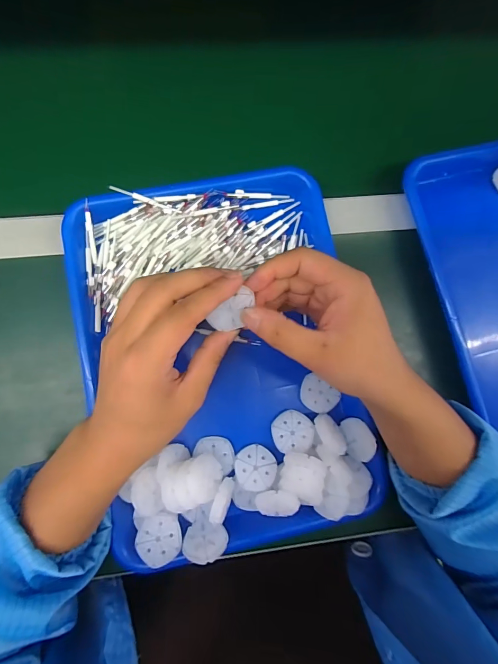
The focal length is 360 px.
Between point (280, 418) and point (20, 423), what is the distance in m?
0.244

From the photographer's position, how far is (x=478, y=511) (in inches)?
11.30

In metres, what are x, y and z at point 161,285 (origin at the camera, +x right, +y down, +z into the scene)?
(-0.061, -0.033, 0.238)

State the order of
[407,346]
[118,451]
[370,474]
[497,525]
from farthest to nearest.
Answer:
[407,346]
[370,474]
[497,525]
[118,451]

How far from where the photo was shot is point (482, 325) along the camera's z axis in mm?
404

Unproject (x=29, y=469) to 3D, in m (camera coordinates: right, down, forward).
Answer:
(-0.181, 0.111, 0.292)

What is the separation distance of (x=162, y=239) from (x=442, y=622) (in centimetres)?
36.7

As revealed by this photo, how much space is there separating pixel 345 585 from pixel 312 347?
0.783 feet

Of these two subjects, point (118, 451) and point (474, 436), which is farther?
point (474, 436)

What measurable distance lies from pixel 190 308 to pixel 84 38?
651 mm

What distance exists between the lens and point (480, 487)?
0.933 feet

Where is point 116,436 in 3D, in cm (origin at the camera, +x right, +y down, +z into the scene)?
(-9.2, 7.0, 24.6)

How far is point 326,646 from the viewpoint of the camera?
30.4 centimetres

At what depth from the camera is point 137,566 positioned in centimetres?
30.7

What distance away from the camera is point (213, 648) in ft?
0.981

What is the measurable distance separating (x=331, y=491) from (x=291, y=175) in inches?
11.44

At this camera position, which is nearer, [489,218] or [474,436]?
[474,436]

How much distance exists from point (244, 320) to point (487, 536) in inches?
9.55

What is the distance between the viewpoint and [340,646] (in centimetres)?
30.4

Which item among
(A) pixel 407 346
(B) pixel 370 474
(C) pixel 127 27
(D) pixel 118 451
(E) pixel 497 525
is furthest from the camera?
(C) pixel 127 27

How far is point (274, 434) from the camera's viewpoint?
0.352 m

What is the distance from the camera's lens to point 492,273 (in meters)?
0.415

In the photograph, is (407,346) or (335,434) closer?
(335,434)
